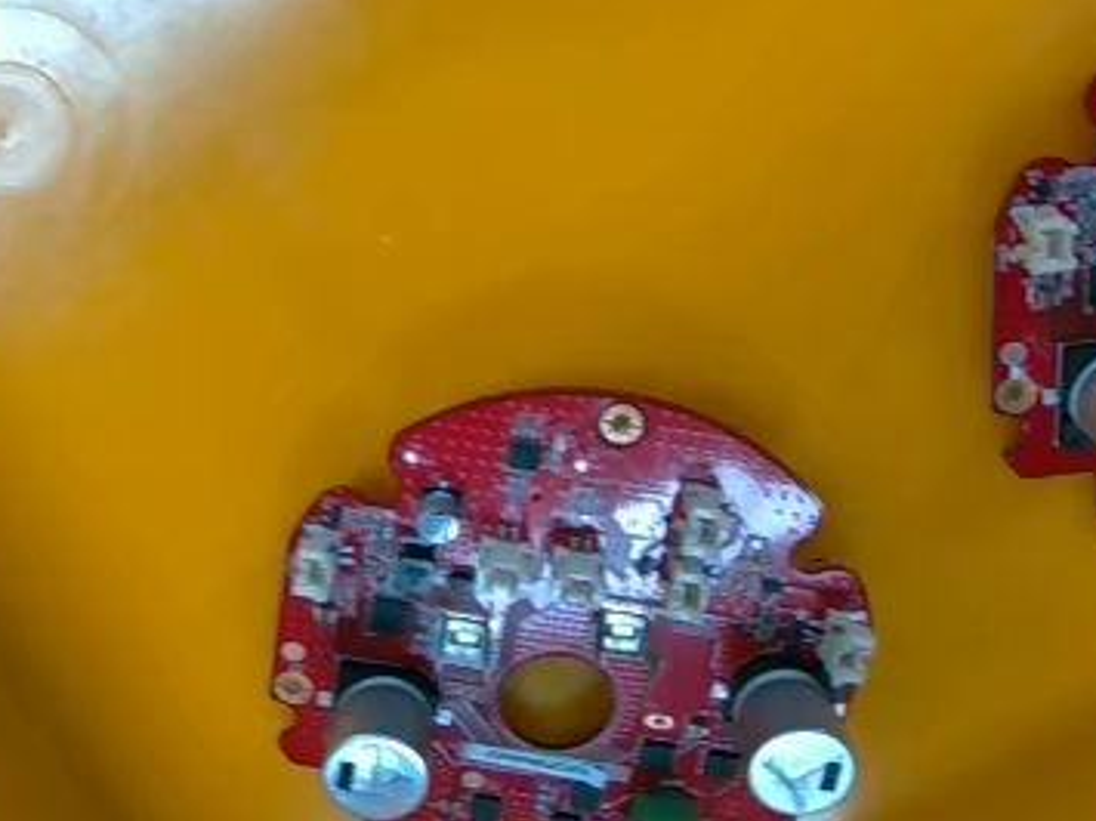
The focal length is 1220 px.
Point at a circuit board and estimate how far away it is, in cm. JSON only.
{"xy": [668, 566], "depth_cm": 18.2}
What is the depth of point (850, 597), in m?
0.187
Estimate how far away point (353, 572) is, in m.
0.186
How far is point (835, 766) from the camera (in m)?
0.177
